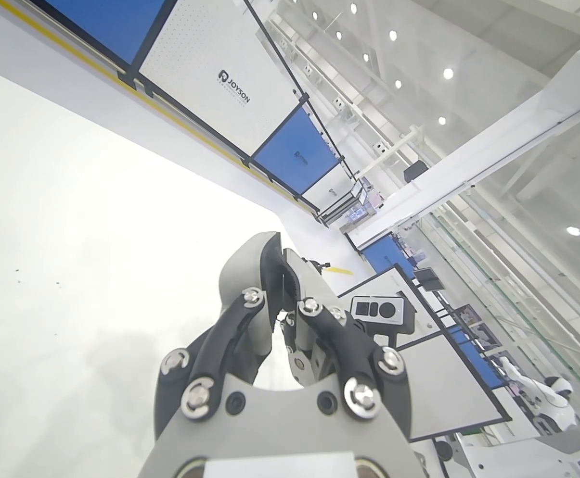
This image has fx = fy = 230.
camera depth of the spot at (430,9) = 130.1 in.
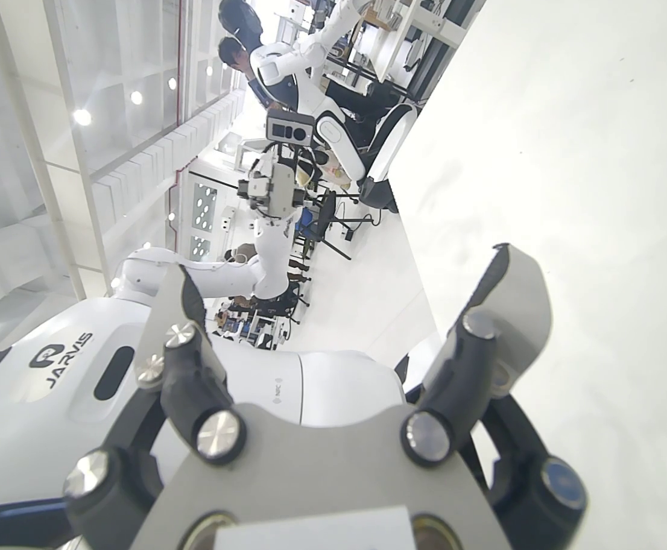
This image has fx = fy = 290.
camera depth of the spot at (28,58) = 94.9 in.
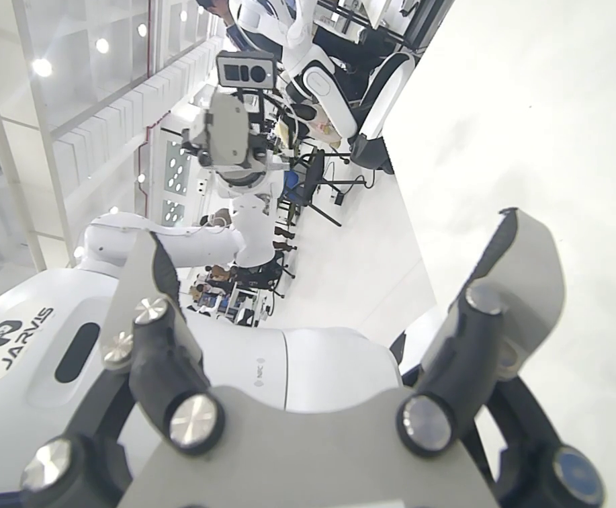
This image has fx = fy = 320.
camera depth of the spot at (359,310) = 84.9 in.
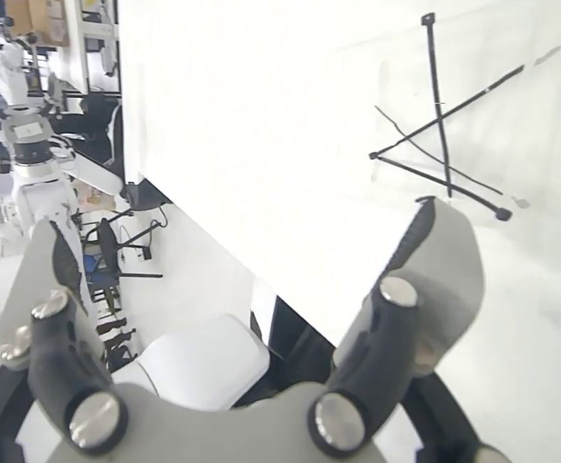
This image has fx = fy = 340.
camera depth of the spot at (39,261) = 3.5 in.
